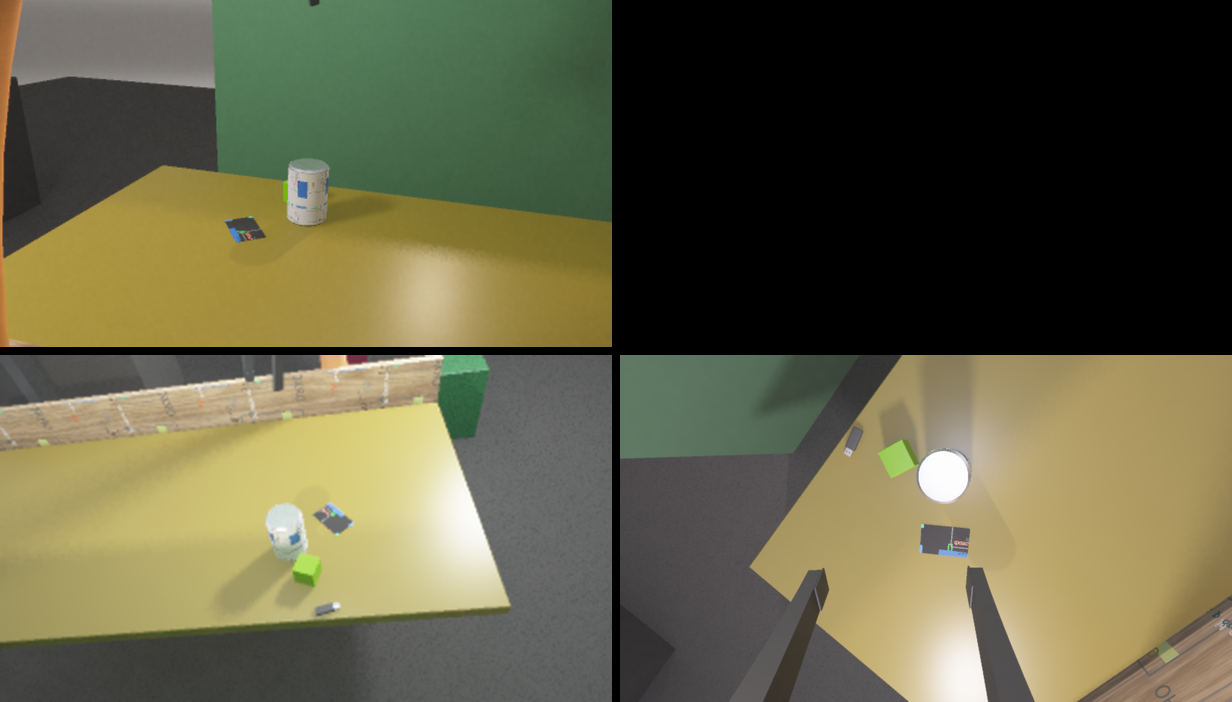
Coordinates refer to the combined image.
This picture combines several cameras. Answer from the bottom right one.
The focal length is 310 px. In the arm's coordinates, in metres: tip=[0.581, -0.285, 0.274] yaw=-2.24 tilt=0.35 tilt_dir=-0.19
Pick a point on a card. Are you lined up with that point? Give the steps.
Card: at (945, 540)
Going straight down, the gripper lands at: (946, 494)
Error right in the picture ≈ -0.011 m
Error up in the picture ≈ -0.097 m
Picture right, in the arm's axes = (cos(yaw), sin(yaw)) = (cos(-2.24), sin(-2.24)) = (-0.620, -0.784)
Picture up, in the arm's axes = (-sin(yaw), cos(yaw)) = (0.784, -0.620)
Move = error right × picture right + error up × picture up = -0.011 × (-0.620, -0.784) + (-0.097) × (0.784, -0.620) = (-0.069, 0.069) m
Target = tip + move = (0.581, -0.285) + (-0.069, 0.069) = (0.512, -0.216) m
Length of the move = √((-0.069)² + 0.069²) = 0.098 m
Lined up (within 0.02 m)? 0.098 ≥ 0.02, so no
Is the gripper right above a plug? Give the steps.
Plug: at (853, 441)
Going straight down, the gripper lands at: (946, 494)
Error right in the picture ≈ -0.166 m
Error up in the picture ≈ 0.073 m
Picture right, in the arm's axes = (cos(yaw), sin(yaw)) = (cos(-2.24), sin(-2.24)) = (-0.620, -0.784)
Picture up, in the arm's axes = (-sin(yaw), cos(yaw)) = (0.784, -0.620)
Move = error right × picture right + error up × picture up = -0.166 × (-0.620, -0.784) + 0.073 × (0.784, -0.620) = (0.160, 0.085) m
Target = tip + move = (0.581, -0.285) + (0.160, 0.085) = (0.741, -0.200) m
Length of the move = √(0.160² + 0.085²) = 0.181 m
Lined up (within 0.02 m)? 0.181 ≥ 0.02, so no
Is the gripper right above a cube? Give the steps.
Cube: at (897, 458)
Going straight down, the gripper lands at: (946, 494)
Error right in the picture ≈ -0.081 m
Error up in the picture ≈ 0.047 m
Picture right, in the arm's axes = (cos(yaw), sin(yaw)) = (cos(-2.24), sin(-2.24)) = (-0.620, -0.784)
Picture up, in the arm's axes = (-sin(yaw), cos(yaw)) = (0.784, -0.620)
Move = error right × picture right + error up × picture up = -0.081 × (-0.620, -0.784) + 0.047 × (0.784, -0.620) = (0.087, 0.034) m
Target = tip + move = (0.581, -0.285) + (0.087, 0.034) = (0.668, -0.251) m
Length of the move = √(0.087² + 0.034²) = 0.093 m
Lined up (within 0.02 m)? 0.093 ≥ 0.02, so no
